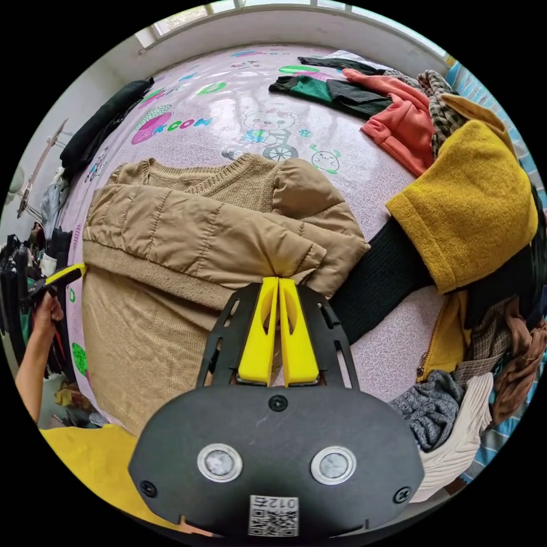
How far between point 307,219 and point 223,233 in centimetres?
12.2

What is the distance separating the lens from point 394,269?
22.7cm

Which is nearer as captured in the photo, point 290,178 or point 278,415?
point 278,415

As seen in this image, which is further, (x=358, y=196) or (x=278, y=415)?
(x=358, y=196)

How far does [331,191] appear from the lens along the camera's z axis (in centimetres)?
20.0

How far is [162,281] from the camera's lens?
8.40 inches

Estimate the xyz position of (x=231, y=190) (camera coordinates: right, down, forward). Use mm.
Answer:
(-74, -156, 248)

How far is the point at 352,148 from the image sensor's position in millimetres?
256

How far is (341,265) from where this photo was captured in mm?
195

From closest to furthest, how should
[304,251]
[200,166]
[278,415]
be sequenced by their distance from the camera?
[278,415] < [304,251] < [200,166]

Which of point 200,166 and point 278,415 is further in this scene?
point 200,166

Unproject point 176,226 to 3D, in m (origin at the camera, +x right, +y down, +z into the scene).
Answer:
(-0.145, -0.078, 0.203)

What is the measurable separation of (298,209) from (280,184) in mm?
48

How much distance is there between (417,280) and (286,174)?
284 mm

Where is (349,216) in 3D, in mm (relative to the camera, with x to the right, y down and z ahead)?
(107, -89, 203)

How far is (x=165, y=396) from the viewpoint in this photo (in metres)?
0.239

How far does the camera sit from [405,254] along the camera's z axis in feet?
0.723

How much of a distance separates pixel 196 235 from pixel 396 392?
1.548 ft

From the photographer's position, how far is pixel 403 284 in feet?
0.731

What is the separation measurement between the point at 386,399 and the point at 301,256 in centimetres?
34.1

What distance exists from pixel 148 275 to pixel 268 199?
23.0cm

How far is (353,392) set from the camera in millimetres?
45

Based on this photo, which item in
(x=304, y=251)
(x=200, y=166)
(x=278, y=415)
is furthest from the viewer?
(x=200, y=166)
